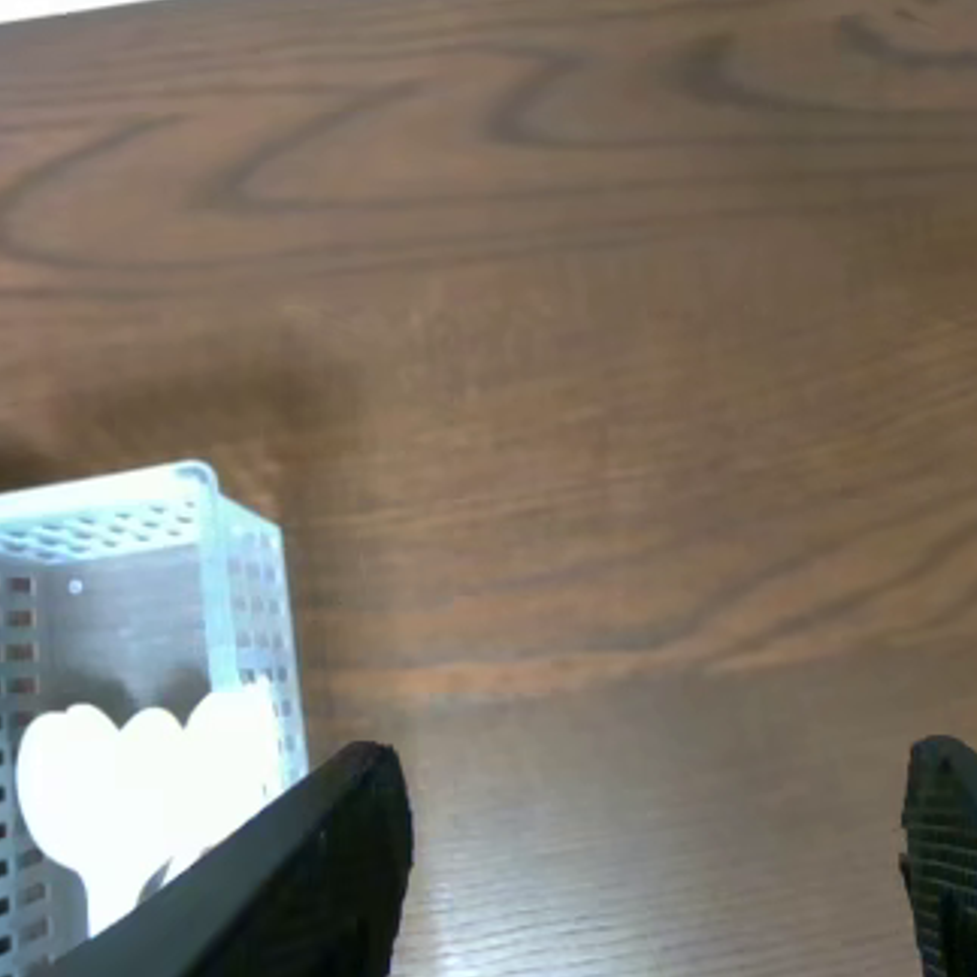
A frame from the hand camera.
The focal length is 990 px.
the white basket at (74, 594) offset from gripper (L/R): 244 millimetres to the left.
forward reach from the gripper tips to the white basket: 282 millimetres.
